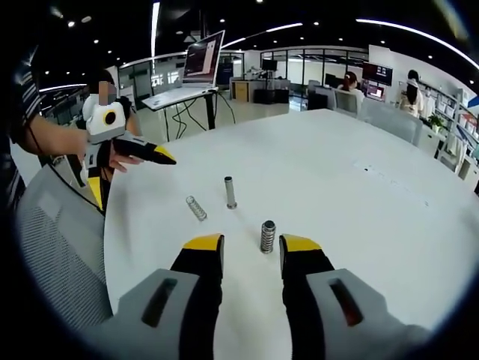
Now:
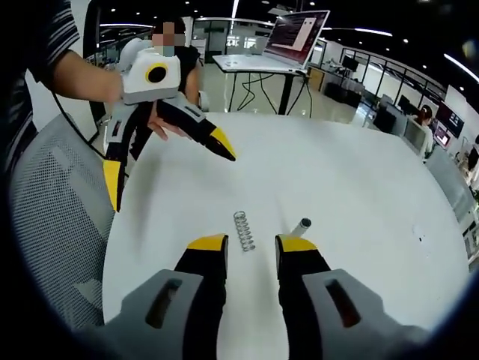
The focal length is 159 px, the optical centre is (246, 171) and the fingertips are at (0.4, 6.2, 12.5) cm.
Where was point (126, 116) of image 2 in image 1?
[95, 151]
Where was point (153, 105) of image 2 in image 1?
[110, 143]
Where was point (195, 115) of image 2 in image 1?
[141, 141]
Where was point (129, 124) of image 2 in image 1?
[99, 157]
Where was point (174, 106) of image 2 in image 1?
[125, 139]
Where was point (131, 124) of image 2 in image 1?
[100, 157]
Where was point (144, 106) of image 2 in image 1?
[105, 144]
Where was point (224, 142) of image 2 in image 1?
[165, 152]
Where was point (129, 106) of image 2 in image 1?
[96, 145]
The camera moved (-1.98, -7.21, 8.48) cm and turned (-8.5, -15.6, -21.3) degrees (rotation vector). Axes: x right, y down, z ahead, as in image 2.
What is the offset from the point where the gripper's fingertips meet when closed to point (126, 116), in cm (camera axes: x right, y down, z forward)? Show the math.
Match in image 1: (95, 151)
Lens distortion: too large to triangulate
Estimated depth ≈ 13.7 cm
Right of the camera ≈ -13.9 cm
Down from the camera ≈ -6.3 cm
From the fingertips = (right, down, depth) - fingertips = (-13.9, -6.3, 13.7) - (0.4, 6.2, 12.5) = (-14.3, -12.5, 1.2) cm
Would closing now pinch that exact spot? no
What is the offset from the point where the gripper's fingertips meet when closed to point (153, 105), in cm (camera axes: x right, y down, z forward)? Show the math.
Match in image 1: (110, 143)
Lens distortion: too large to triangulate
Estimated depth ≈ 18.7 cm
Right of the camera ≈ -13.5 cm
Down from the camera ≈ -9.5 cm
From the fingertips = (right, down, depth) - fingertips = (-13.5, -9.5, 18.7) - (0.4, 6.2, 12.5) = (-13.9, -15.7, 6.2) cm
Would closing now pinch that exact spot? no
